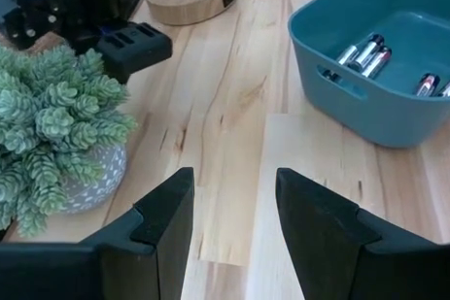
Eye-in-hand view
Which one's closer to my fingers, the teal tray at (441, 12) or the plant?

plant

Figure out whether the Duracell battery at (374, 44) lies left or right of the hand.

right

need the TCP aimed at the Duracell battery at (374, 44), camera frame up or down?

up

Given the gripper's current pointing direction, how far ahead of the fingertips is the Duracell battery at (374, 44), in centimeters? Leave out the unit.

23.6

